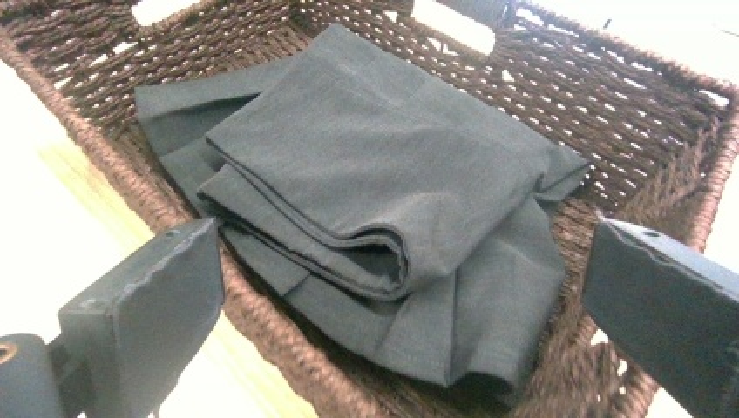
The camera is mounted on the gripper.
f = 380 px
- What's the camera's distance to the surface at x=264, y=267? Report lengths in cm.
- 23.5 cm
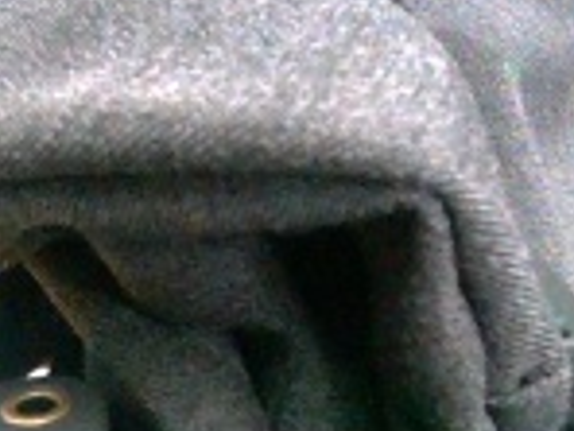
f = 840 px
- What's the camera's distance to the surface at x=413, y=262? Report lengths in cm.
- 6.6 cm
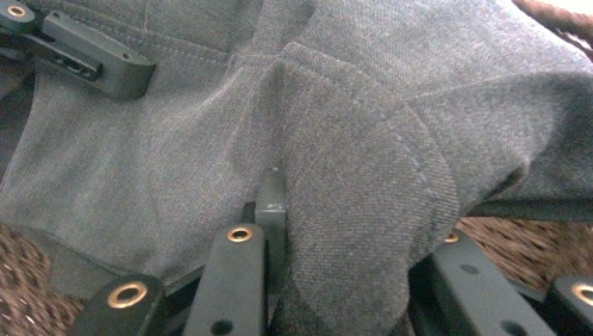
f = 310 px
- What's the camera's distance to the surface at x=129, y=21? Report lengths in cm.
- 13.2 cm
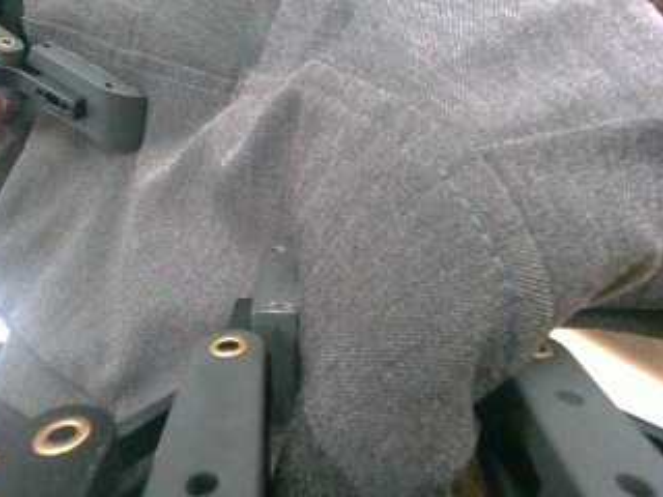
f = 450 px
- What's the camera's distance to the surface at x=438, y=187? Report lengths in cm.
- 6.9 cm
